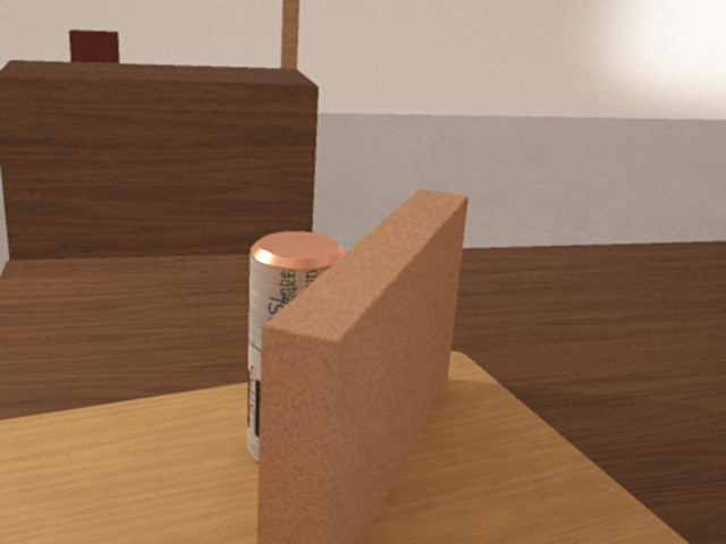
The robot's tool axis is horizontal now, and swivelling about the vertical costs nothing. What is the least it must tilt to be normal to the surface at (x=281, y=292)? 0 deg
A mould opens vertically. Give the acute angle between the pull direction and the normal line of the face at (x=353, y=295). 0 deg
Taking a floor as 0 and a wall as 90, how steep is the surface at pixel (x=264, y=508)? 90 deg
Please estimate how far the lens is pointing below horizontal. 21 deg
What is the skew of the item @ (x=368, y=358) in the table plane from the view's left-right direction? 71 deg
